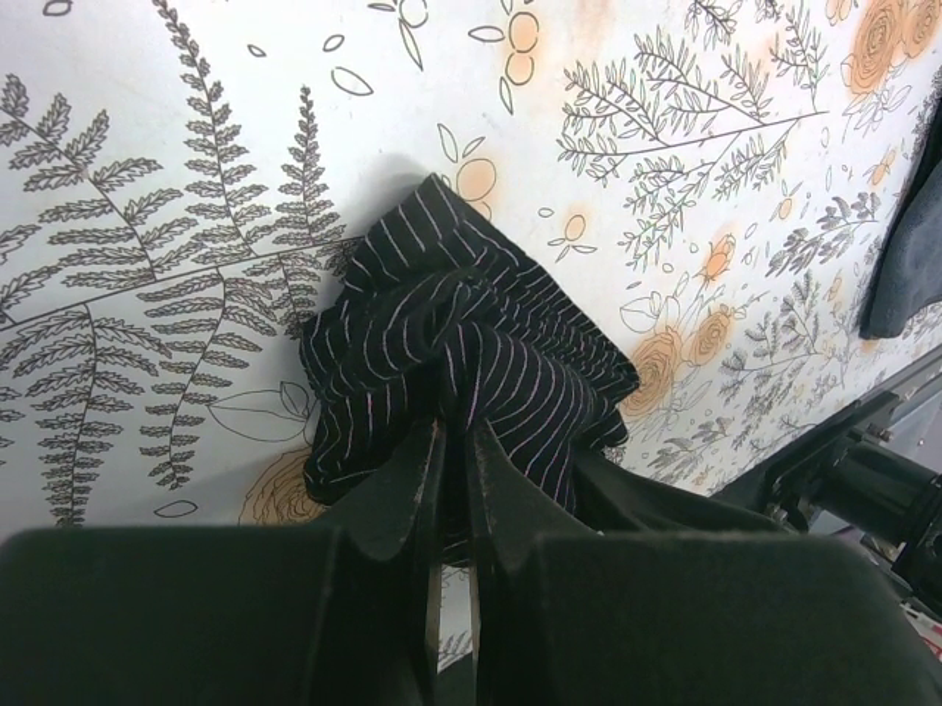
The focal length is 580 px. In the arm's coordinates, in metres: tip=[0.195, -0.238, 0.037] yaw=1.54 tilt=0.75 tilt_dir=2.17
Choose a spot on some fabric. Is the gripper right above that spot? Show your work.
Fabric: at (449, 327)
Going straight down, the gripper lands at: (407, 393)
Gap right in the image ≈ -0.001 m
Gap up in the image ≈ 0.028 m
Image right, in the arm's axes = (cos(yaw), sin(yaw)) = (cos(1.54), sin(1.54)) = (0.031, 1.000)
Image up, in the arm's axes = (-sin(yaw), cos(yaw)) = (-1.000, 0.031)
Move = gap right * image right + gap up * image up = -0.001 * (0.031, 1.000) + 0.028 * (-1.000, 0.031) = (-0.028, 0.000) m
Target = tip + move = (0.195, -0.238) + (-0.028, 0.000) = (0.167, -0.238) m
Distance to move = sqrt((-0.028)^2 + 0.000^2) = 0.028 m
Lined up (within 0.02 m)? 0.028 >= 0.02, so no
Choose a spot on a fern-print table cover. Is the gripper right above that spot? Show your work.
Fern-print table cover: at (698, 161)
Going straight down, the gripper lands at: (407, 393)
Gap right in the image ≈ 0.118 m
Gap up in the image ≈ 0.055 m
Image right, in the arm's axes = (cos(yaw), sin(yaw)) = (cos(1.54), sin(1.54)) = (0.031, 1.000)
Image up, in the arm's axes = (-sin(yaw), cos(yaw)) = (-1.000, 0.031)
Move = gap right * image right + gap up * image up = 0.118 * (0.031, 1.000) + 0.055 * (-1.000, 0.031) = (-0.051, 0.120) m
Target = tip + move = (0.195, -0.238) + (-0.051, 0.120) = (0.144, -0.118) m
Distance to move = sqrt((-0.051)^2 + 0.120^2) = 0.130 m
Lined up (within 0.02 m)? 0.130 >= 0.02, so no
